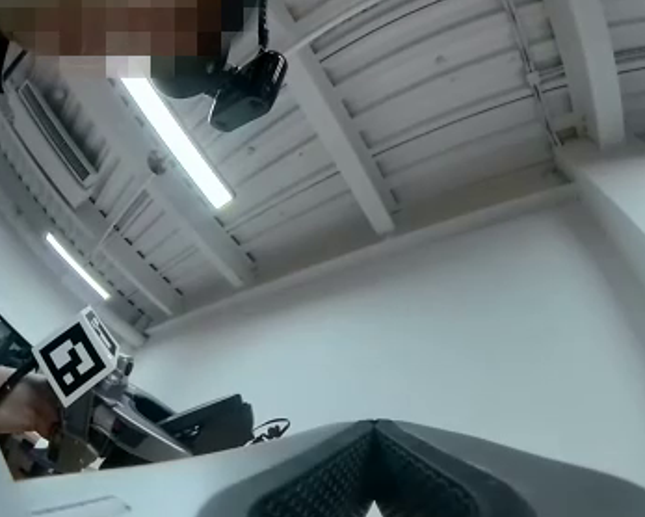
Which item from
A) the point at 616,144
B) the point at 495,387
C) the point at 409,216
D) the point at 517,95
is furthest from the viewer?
the point at 409,216

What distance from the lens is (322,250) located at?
7.693 ft

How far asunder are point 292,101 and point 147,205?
1.90 metres

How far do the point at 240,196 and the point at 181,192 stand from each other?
54.2 centimetres

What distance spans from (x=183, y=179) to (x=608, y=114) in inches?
124.02

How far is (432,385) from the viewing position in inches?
41.89

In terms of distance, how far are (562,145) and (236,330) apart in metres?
2.90

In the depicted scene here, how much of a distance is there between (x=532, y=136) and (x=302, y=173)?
66.16 inches

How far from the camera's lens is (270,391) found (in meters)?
1.64

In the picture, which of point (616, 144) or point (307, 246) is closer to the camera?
point (616, 144)

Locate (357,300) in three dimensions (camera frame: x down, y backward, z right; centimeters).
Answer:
(27.0, -179.3, 22.4)

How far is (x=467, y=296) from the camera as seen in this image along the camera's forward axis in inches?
50.80

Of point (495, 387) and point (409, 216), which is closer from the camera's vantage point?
point (495, 387)

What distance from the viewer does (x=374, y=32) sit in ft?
4.76

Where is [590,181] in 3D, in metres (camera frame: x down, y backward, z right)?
(-0.441, -1.022, 1.333)

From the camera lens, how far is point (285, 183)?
2.29 metres

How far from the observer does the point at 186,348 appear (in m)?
2.82

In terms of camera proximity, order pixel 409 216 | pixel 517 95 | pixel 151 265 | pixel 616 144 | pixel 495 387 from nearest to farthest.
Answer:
1. pixel 495 387
2. pixel 616 144
3. pixel 517 95
4. pixel 409 216
5. pixel 151 265

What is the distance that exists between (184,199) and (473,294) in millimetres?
2432

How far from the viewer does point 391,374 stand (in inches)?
48.53

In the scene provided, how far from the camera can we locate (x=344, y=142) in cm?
169.8

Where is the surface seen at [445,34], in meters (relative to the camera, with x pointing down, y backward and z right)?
(-1.339, -1.322, 0.645)
